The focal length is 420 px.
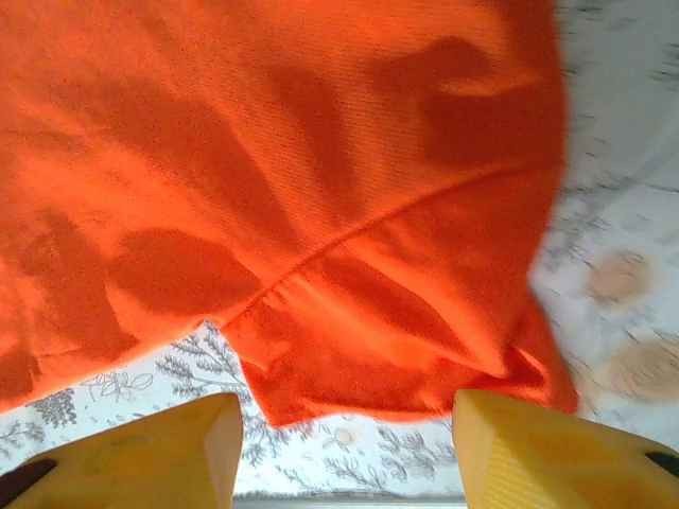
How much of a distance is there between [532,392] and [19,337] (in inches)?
11.71

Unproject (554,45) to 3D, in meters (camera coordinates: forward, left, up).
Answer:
(0.133, -0.069, 0.068)

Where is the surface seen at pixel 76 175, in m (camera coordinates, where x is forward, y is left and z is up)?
(0.217, 0.141, 0.042)

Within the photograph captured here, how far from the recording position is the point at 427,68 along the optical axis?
0.464 ft

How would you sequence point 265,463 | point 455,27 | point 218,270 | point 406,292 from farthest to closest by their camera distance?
point 265,463
point 218,270
point 406,292
point 455,27

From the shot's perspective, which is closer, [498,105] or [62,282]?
[498,105]

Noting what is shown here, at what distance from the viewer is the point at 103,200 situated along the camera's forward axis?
0.706ft

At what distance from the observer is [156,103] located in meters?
0.189

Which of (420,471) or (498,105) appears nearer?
(498,105)

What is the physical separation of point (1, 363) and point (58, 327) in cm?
7.5

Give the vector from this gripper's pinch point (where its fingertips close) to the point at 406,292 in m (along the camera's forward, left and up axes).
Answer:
(0.068, -0.024, 0.021)

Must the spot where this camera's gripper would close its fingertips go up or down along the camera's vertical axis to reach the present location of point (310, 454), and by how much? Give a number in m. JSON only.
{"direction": "down", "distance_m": 0.071}

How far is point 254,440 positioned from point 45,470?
18.4 cm

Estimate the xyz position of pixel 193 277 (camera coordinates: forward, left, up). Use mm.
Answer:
(199, 72, -11)

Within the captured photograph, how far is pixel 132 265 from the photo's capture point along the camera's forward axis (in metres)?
0.219

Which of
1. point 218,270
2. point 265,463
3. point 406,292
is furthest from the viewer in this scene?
point 265,463

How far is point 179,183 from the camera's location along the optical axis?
19.5 centimetres

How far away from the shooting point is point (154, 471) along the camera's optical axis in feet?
0.201

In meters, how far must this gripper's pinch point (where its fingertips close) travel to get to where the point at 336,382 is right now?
0.106

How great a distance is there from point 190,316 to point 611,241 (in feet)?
0.594

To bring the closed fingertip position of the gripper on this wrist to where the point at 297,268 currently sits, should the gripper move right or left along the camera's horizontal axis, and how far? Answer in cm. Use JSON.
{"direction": "left", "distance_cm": 2.1}

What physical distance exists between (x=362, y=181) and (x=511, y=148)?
53 mm

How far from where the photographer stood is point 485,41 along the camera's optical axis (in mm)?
132

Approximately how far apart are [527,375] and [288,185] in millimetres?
122

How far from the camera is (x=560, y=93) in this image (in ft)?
0.443

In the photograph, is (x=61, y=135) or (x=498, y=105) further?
(x=61, y=135)

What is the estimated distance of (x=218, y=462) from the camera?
0.078 metres
